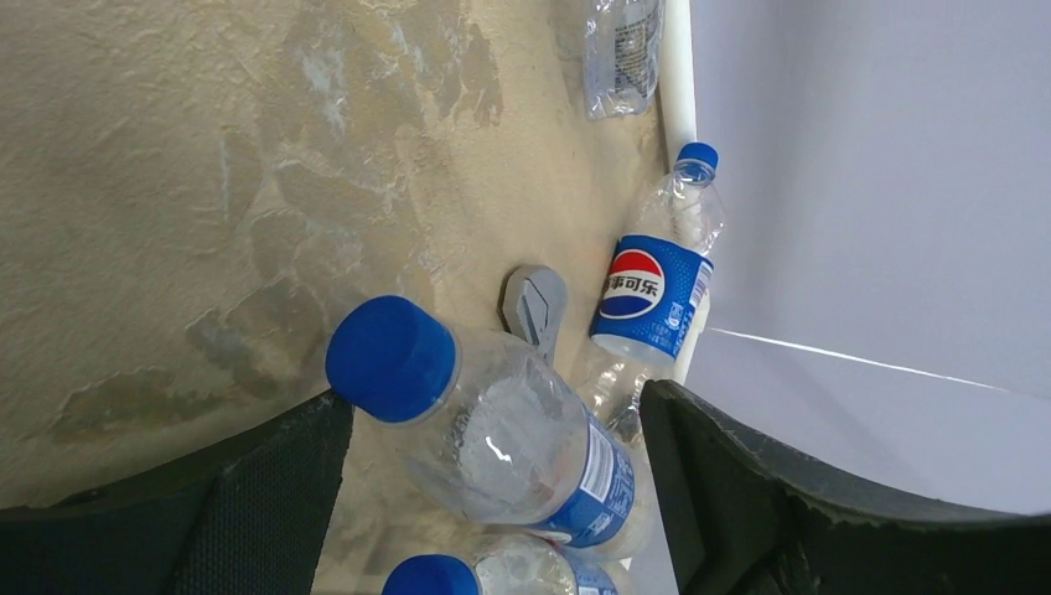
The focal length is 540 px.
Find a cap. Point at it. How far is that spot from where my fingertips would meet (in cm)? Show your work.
Where the fingertips would meet: pixel (505, 388), depth ≈ 14.8 cm
Cap: pixel (392, 347), depth ≈ 12.8 cm
Ahead = object depth - fingertip depth = 12.8 - 14.8 = -2.0 cm
Right of the fingertips ≈ -2.6 cm
Down from the fingertips ≈ -1.3 cm
Total distance = √(ahead² + right² + down²) = √((-2.0)² + (-2.6)² + (-1.3)²) = 3.5 cm
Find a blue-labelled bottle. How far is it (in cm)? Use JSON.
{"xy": [578, 484], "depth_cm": 19.6}
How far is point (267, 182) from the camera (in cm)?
12.8
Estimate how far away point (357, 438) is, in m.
0.18
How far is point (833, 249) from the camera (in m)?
0.51
